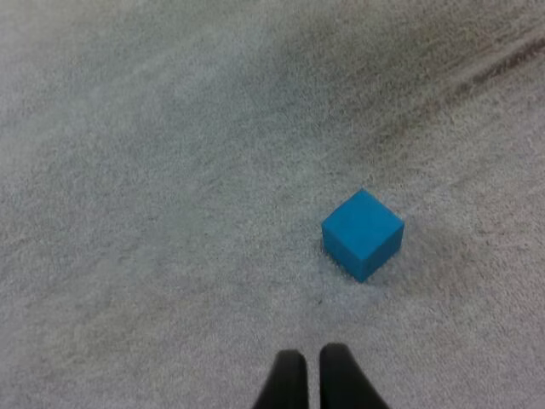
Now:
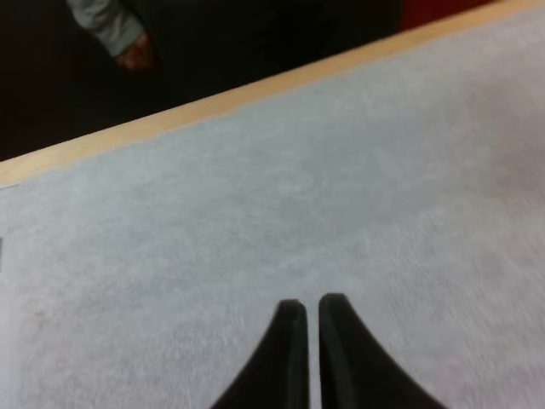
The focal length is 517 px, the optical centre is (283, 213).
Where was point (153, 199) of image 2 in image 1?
out of view
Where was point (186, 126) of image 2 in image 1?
out of view
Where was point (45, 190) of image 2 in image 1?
out of view
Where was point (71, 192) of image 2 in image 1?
out of view
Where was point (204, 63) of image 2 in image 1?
out of view
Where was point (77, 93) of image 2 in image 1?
out of view
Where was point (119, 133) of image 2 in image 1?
out of view
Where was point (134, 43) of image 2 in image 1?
out of view
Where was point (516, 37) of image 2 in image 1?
out of view
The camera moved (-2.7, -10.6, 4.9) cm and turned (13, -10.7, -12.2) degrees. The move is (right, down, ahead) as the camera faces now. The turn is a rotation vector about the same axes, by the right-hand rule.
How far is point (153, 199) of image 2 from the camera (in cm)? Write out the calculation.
Same point in image 1: out of view, so can't triangulate
Estimated depth: about 57.6 cm
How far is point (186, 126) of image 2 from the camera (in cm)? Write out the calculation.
Same point in image 1: out of view, so can't triangulate
Estimated depth: about 66.9 cm
